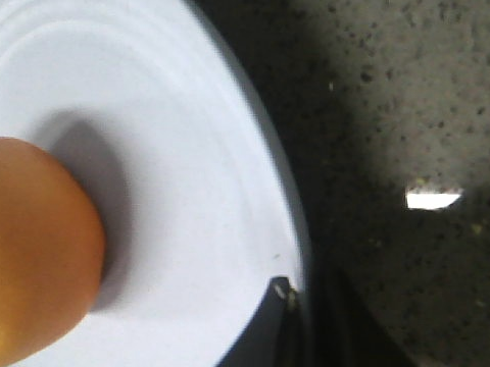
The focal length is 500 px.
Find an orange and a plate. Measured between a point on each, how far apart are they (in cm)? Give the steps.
Orange: pixel (41, 244), depth: about 14.4 cm
Plate: pixel (102, 69), depth: about 15.7 cm
Difference in the image plane: about 5.4 cm
Depth difference = 15.7 - 14.4 = 1.3 cm
Straight-line distance = sqrt(difference in the image plane^2 + depth difference^2) = sqrt(5.4^2 + 1.3^2) = 5.6 cm
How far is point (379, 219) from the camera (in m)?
0.13
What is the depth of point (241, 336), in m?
0.09
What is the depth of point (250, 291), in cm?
14.3
